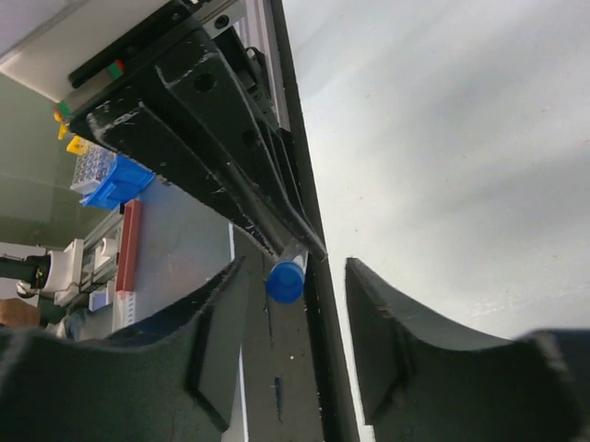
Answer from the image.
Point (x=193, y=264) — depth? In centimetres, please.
approx. 60 centimetres
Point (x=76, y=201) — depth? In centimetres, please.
approx. 171 centimetres
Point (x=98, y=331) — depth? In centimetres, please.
approx. 86 centimetres
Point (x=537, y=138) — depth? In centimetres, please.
approx. 28 centimetres
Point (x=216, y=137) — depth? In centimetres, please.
approx. 15 centimetres
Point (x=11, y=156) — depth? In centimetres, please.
approx. 142 centimetres
